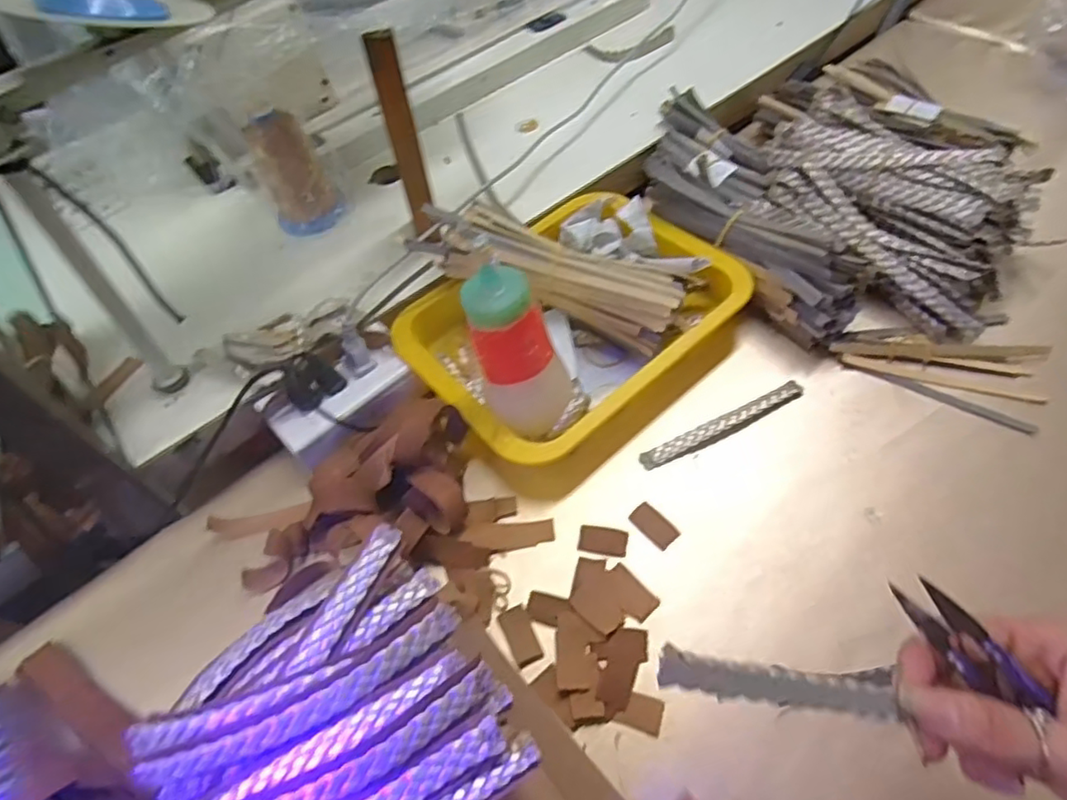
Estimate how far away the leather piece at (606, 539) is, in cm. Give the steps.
Edges: (578, 537), (627, 545)
Actual size ≈ 3.4 cm
Apparent size = √((627 - 578)² + (545 - 537)²) = 50 px
Focal length ≈ 640 px
Distance = focal length × actual size / apparent size = 640 × 3.4 / 50 = 43.5 cm
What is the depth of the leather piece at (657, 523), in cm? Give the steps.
Edges: (635, 508), (672, 543)
Actual size ≈ 3.6 cm
Apparent size = √((672 - 635)² + (543 - 508)²) = 51 px
Distance = focal length × actual size / apparent size = 640 × 3.6 / 51 = 45.2 cm
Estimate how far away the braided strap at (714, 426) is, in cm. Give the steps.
Edges: (642, 465), (802, 387)
Actual size ≈ 13.4 cm
Apparent size = √((802 - 642)² + (465 - 387)²) = 178 px
Distance = focal length × actual size / apparent size = 640 × 13.4 / 178 = 48.2 cm
